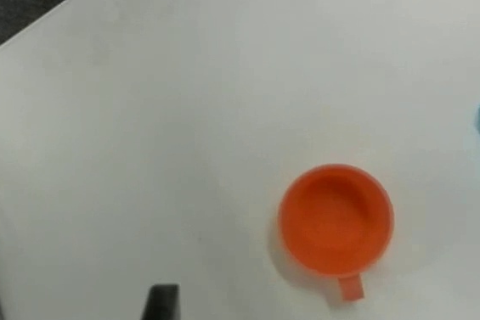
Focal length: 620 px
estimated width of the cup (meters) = 0.061
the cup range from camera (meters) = 0.344
